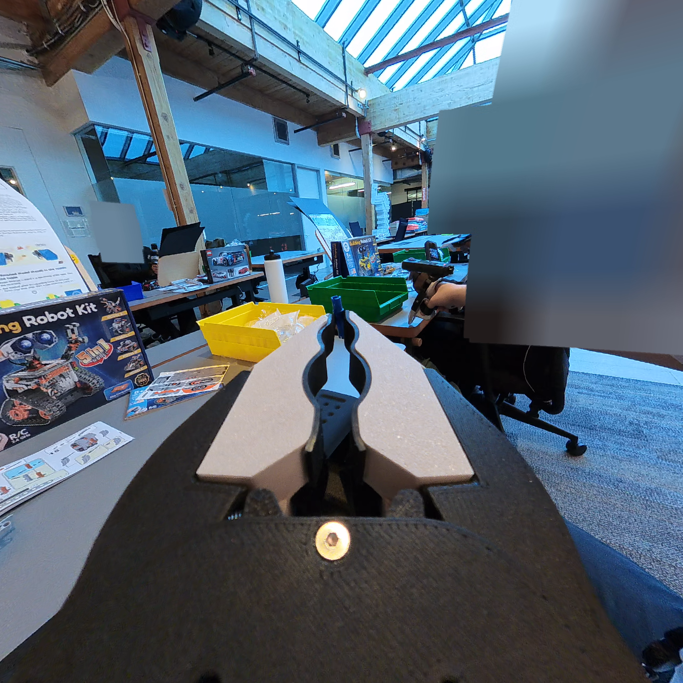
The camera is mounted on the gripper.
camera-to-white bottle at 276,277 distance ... 1156 millimetres
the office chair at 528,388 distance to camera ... 1020 millimetres
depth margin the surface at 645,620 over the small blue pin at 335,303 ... 197 millimetres
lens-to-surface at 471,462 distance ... 67 millimetres
